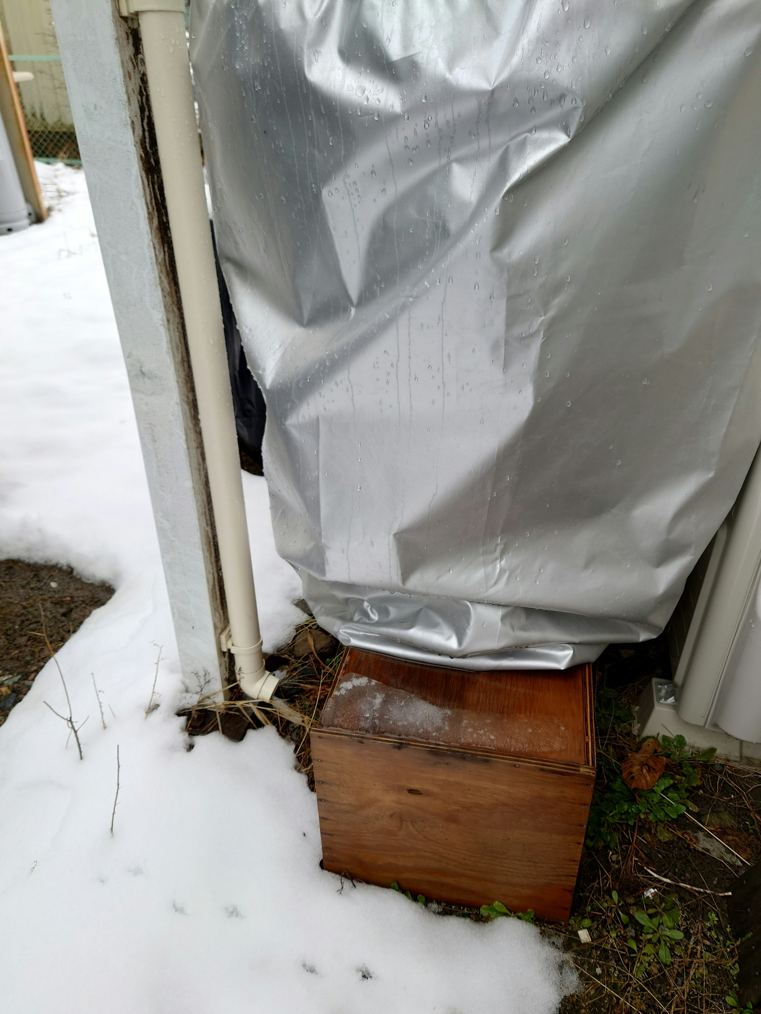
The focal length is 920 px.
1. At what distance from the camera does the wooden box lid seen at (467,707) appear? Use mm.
1204mm
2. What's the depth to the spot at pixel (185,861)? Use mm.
1321mm
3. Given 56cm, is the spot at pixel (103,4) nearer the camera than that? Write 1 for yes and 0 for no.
0
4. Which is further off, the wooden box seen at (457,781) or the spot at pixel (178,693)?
The spot at pixel (178,693)
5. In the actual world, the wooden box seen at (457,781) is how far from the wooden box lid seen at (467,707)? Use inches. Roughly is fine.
4in
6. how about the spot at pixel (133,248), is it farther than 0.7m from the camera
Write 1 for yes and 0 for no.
1
